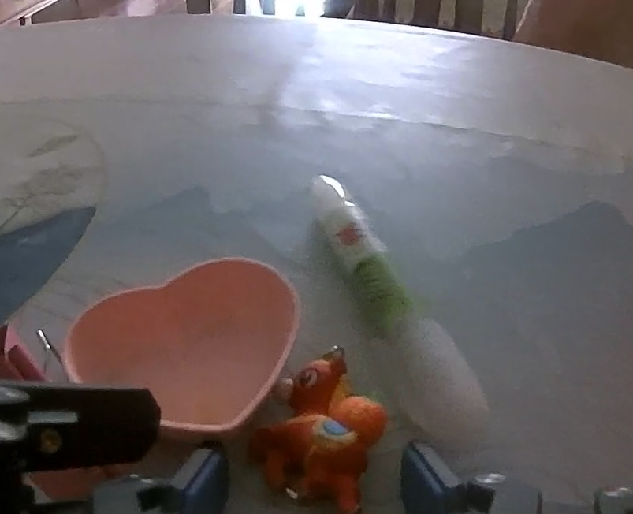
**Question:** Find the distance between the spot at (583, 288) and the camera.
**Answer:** 8.6 inches

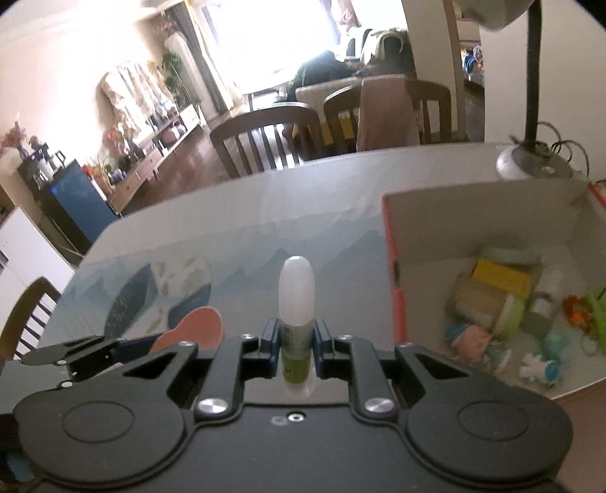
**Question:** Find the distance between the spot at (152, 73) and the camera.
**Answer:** 118.1 inches

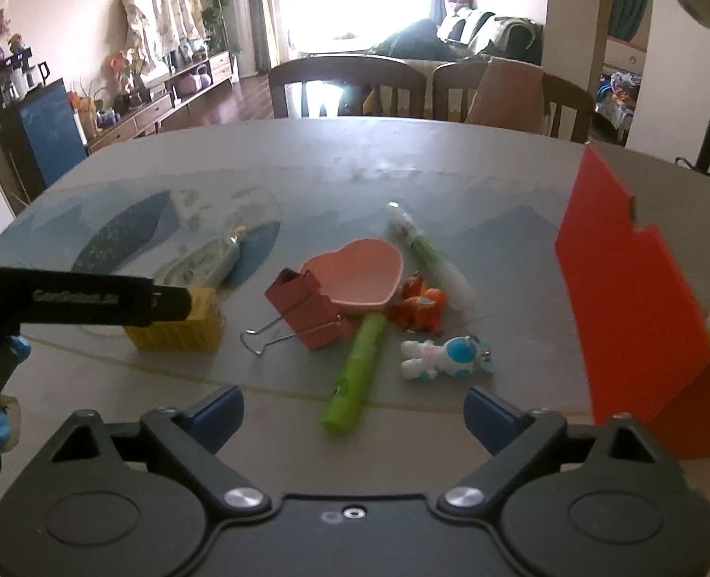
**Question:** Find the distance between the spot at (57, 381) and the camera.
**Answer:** 8.5 inches

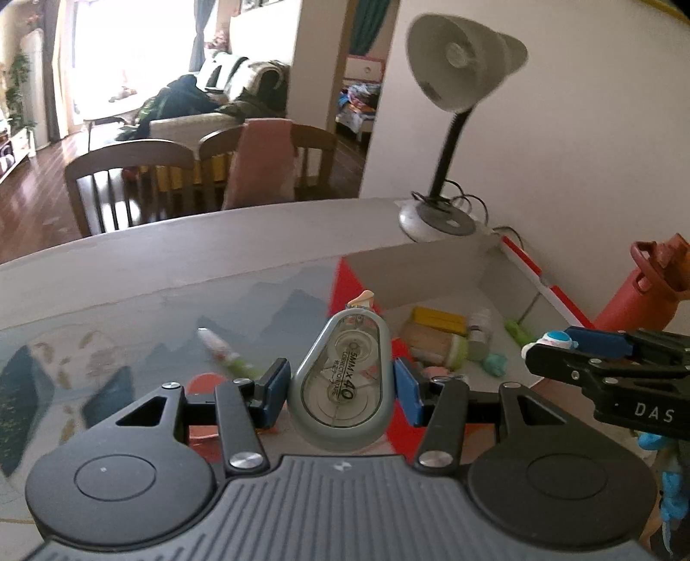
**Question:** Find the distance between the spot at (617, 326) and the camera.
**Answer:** 12.6 inches

